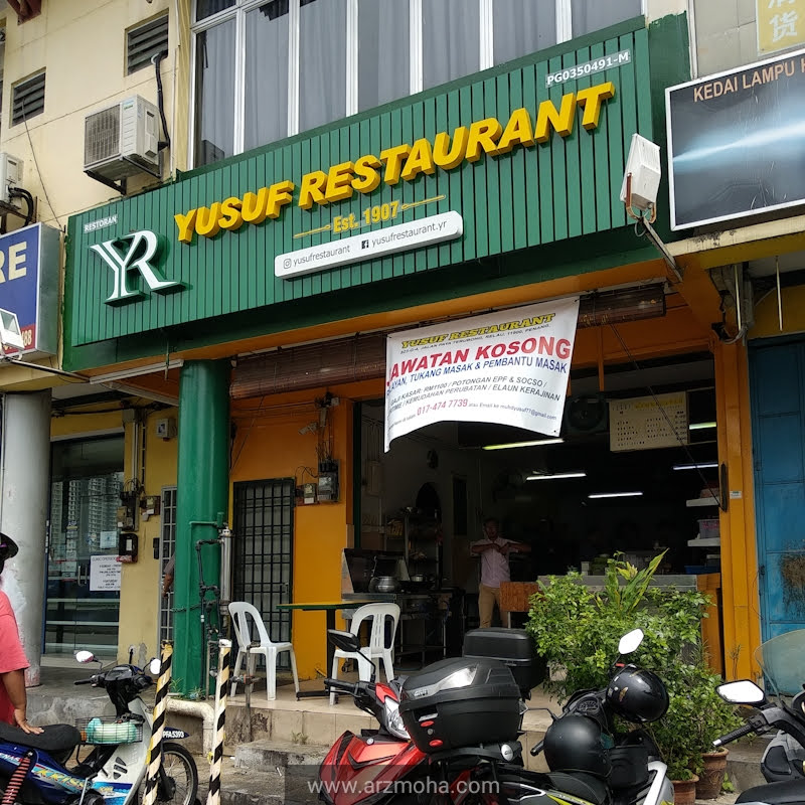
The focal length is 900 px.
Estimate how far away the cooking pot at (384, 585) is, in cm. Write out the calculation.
Edge pixels: (369, 584), (399, 584)
Physical span ~ 33.1 cm
Span in pixels = 399 - 369 = 30 px
Distance = focal length * physical span / span in pixels = 900 * 33.1 / 30 = 993.0 cm
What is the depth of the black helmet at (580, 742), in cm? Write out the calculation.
Edge pixels: (542, 750), (606, 750)
Physical span ~ 29.7 cm
Span in pixels = 606 - 542 = 64 px
Distance = focal length * physical span / span in pixels = 900 * 29.7 / 64 = 417.7 cm
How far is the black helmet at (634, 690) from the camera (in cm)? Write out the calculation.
Edge pixels: (605, 695), (668, 695)
Physical span ~ 29.9 cm
Span in pixels = 668 - 605 = 63 px
Distance = focal length * physical span / span in pixels = 900 * 29.9 / 63 = 427.1 cm
